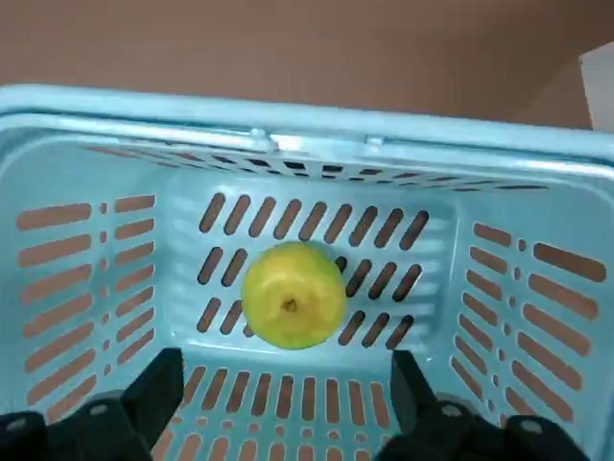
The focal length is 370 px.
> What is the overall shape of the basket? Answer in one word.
Rectangular
> How much distance separates the camera from the green apple at pixel (292, 294)? (Unit: inches) Reply in plain English.
Looks like 10.5 inches.
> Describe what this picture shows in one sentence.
A yellow-green apple sits inside a light blue plastic basket with slotted sides, with two black gripper fingers at the bottom edge of the view.
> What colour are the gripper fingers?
Black
> how far is the spot at (194, 357) from the basket at pixel (537, 308) in real life
(Unit: inches) Reply in plain English.
It comes to 10.8 inches.
> For this image, is the basket at pixel (537, 308) less than 4 inches away from the camera? Answer yes or no.
No
